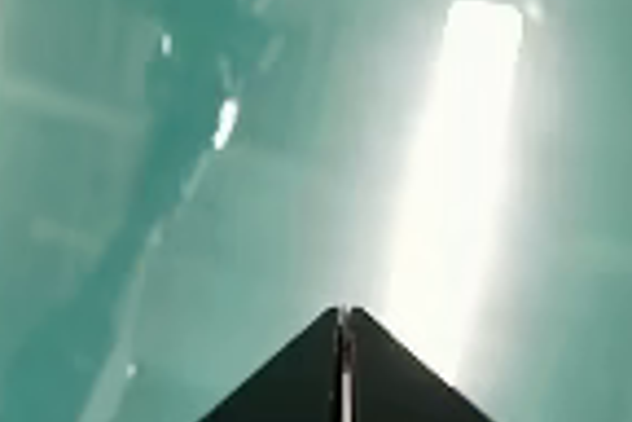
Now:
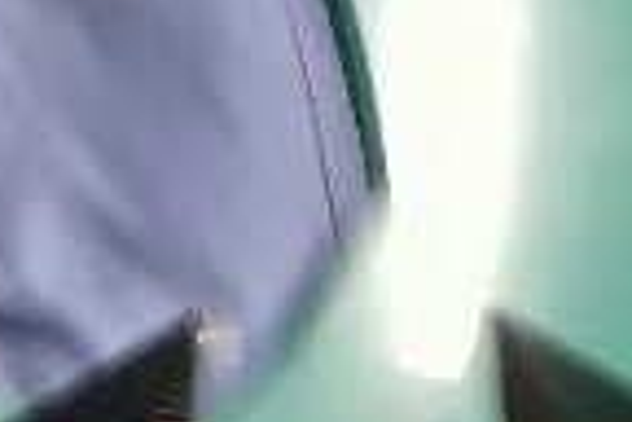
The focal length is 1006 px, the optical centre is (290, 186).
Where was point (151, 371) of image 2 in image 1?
on the gripper
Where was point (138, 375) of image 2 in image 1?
on the gripper
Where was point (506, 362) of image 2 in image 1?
on the gripper
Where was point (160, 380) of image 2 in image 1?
on the gripper
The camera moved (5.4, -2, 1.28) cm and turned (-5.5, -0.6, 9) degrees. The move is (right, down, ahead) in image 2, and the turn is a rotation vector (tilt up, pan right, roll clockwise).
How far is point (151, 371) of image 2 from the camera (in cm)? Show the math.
Match in image 1: it moves with the camera, so can't triangulate
Depth by eye ≈ 13.9 cm
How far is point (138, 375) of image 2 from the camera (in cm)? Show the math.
Match in image 1: it moves with the camera, so can't triangulate
Depth by eye ≈ 13.7 cm
